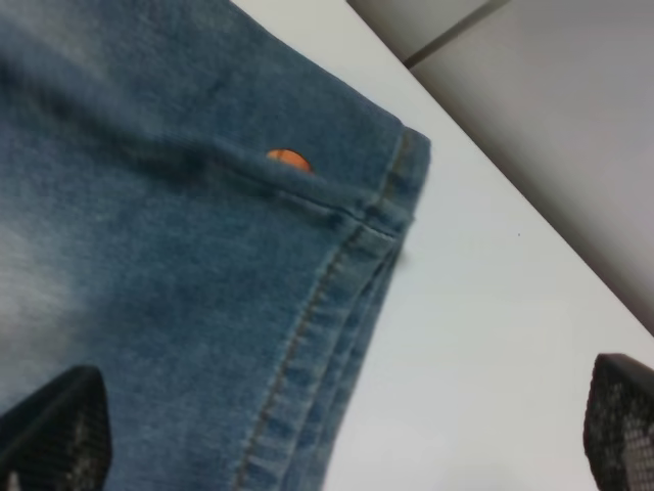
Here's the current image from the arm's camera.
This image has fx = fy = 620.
How far is it from pixel (144, 53) over to pixel (213, 16), in mm? Digits only.
33
From this vantage point, how far off is pixel (213, 16), in mm? Digits only.
252
How much distance separates the camera from pixel (180, 167), in mm? Digits only.
241
Tell me the distance from the camera to pixel (106, 246). Give it in mm. Digits only.
227
Who's farther from the camera here, pixel (532, 233) or pixel (125, 286)?
pixel (532, 233)
